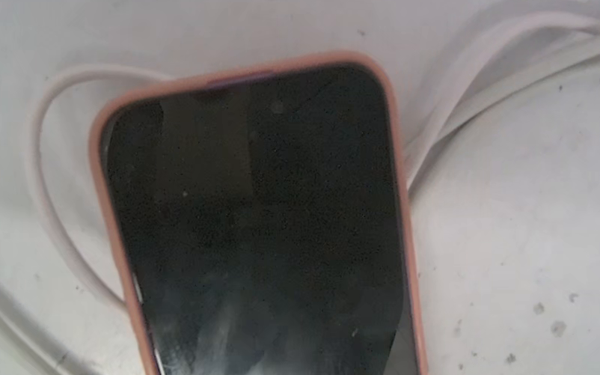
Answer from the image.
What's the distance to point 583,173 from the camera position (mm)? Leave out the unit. 155
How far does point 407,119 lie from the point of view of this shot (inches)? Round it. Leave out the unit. 6
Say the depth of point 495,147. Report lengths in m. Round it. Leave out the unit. 0.15
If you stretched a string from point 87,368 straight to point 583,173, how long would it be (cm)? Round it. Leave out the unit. 16
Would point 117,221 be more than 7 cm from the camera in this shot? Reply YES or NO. YES.
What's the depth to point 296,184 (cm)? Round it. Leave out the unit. 12
